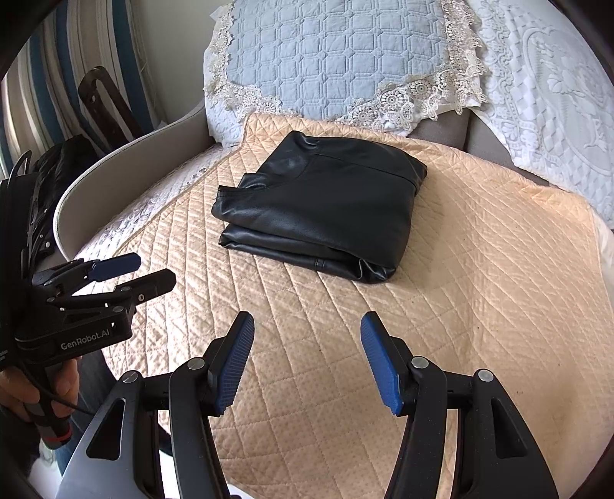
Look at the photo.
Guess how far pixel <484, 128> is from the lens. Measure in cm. about 33.7 centimeters
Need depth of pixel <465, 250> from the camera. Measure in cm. about 27.0 centimeters
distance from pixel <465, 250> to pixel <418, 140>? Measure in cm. about 27.0 centimeters
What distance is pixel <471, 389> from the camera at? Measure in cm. about 6.0 centimeters
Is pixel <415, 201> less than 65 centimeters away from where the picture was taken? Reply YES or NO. YES
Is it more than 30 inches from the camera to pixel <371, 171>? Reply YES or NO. NO
